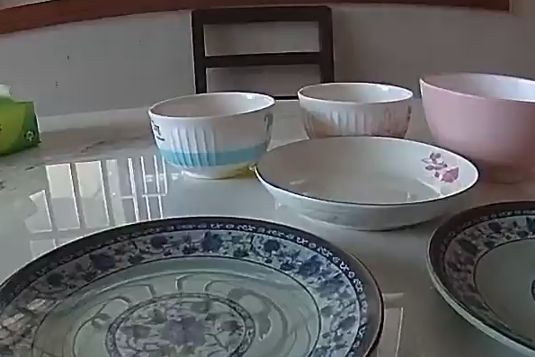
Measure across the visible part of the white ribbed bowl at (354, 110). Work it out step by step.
Physical span ≈ 10.4 cm
Opposite edges: (301, 111), (411, 108)
Span in pixels = √((411 - 301)² + (111 - 108)²) = 110 px
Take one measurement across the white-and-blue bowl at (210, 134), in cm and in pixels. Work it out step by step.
Physical span ≈ 10.2 cm
Opposite edges: (153, 135), (271, 135)
Span in pixels = 271 - 153 = 118 px
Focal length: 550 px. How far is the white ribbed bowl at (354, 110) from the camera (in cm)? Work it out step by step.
Distance = focal length · physical span / span in pixels = 550 · 10.4 / 110 = 52.0 cm
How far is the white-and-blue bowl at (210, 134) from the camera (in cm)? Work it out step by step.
Distance = focal length · physical span / span in pixels = 550 · 10.2 / 118 = 47.5 cm
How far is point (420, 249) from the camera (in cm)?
34.1
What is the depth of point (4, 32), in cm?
128.3
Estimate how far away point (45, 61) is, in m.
1.32
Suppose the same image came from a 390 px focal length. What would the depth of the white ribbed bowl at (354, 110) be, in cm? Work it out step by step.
Distance = focal length · physical span / span in pixels = 390 · 10.4 / 110 = 36.9 cm
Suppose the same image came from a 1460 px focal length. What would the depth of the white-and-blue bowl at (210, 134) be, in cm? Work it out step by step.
Distance = focal length · physical span / span in pixels = 1460 · 10.2 / 118 = 126.2 cm
